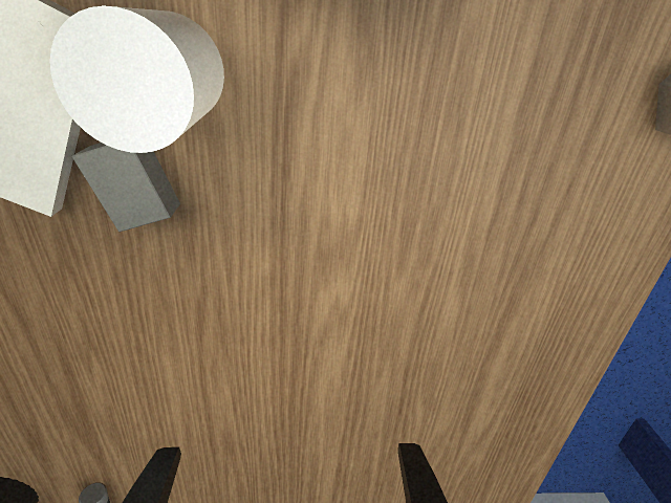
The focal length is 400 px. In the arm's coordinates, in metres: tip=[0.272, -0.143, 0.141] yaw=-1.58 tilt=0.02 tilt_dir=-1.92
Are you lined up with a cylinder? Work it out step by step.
Cylinder: at (135, 74)
Going straight down, the gripper lands at: (299, 264)
Gap right in the image ≈ -0.048 m
Gap up in the image ≈ 0.103 m
Image right, in the arm's axes = (cos(yaw), sin(yaw)) = (cos(-1.58), sin(-1.58)) = (-0.009, -1.000)
Image up, in the arm's axes = (-sin(yaw), cos(yaw)) = (1.000, -0.009)
Move = gap right × image right + gap up × image up = -0.048 × (-0.009, -1.000) + 0.103 × (1.000, -0.009) = (0.103, 0.047) m
Target = tip + move = (0.272, -0.143) + (0.103, 0.047) = (0.375, -0.096) m
Length of the move = √(0.103² + 0.047²) = 0.113 m
Lined up (within 0.02 m)? 0.113 ≥ 0.02, so no
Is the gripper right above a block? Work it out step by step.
Block: at (128, 184)
Going straight down, the gripper lands at: (299, 264)
Gap right in the image ≈ -0.075 m
Gap up in the image ≈ 0.053 m
Image right, in the arm's axes = (cos(yaw), sin(yaw)) = (cos(-1.58), sin(-1.58)) = (-0.009, -1.000)
Image up, in the arm's axes = (-sin(yaw), cos(yaw)) = (1.000, -0.009)
Move = gap right × image right + gap up × image up = -0.075 × (-0.009, -1.000) + 0.053 × (1.000, -0.009) = (0.054, 0.075) m
Target = tip + move = (0.272, -0.143) + (0.054, 0.075) = (0.326, -0.068) m
Length of the move = √(0.054² + 0.075²) = 0.092 m
Lined up (within 0.02 m)? 0.092 ≥ 0.02, so no
